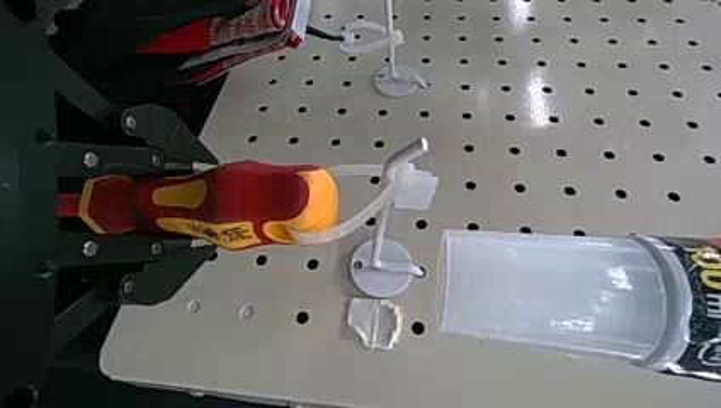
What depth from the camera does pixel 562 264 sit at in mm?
94

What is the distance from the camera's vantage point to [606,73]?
27.0 cm

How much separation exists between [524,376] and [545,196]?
0.103 m

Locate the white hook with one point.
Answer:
[383,230]

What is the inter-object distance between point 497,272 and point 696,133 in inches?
9.35

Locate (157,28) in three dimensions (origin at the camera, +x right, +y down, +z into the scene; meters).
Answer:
(-0.124, -0.104, 0.218)

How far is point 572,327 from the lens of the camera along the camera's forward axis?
9.1cm

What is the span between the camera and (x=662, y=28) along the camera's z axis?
0.294 m

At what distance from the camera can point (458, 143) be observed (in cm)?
24.2

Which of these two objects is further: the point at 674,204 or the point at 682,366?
the point at 674,204

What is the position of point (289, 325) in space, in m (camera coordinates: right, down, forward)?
(-0.038, 0.062, 0.186)

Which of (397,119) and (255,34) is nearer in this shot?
(255,34)

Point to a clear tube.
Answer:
(551,294)

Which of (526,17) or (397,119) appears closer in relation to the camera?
(397,119)

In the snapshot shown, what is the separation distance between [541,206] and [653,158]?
85 mm

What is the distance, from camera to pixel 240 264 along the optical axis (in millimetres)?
205

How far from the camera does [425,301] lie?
189mm

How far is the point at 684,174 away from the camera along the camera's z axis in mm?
221

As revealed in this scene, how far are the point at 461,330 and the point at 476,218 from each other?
0.125 m
